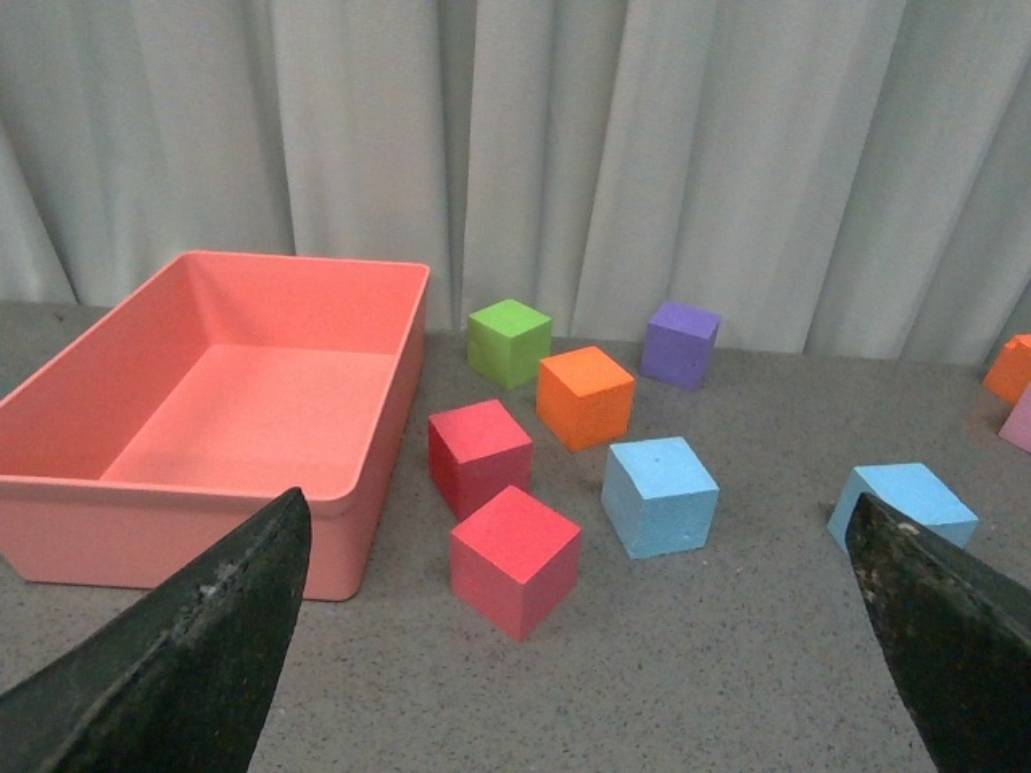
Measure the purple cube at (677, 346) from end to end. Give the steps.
Actual span ~ 7.9 cm
Edge pixels: (668, 382), (688, 307)
Span in the image = sqrt((688 - 668)**2 + (382 - 307)**2) = 78 px
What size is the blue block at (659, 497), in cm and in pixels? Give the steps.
Actual span ~ 8.7 cm
Edge pixels: (603, 503), (717, 491)
Span in the image = sqrt((717 - 603)**2 + (503 - 491)**2) = 115 px
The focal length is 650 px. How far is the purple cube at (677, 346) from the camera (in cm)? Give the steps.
Depth = focal length * actual span / span in the image = 650 * 7.9 / 78 = 65.8 cm
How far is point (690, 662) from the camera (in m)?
0.395
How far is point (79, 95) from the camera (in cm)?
63.0
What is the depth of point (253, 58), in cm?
61.4
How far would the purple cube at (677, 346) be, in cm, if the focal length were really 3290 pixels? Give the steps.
Depth = focal length * actual span / span in the image = 3290 * 7.9 / 78 = 333.2 cm
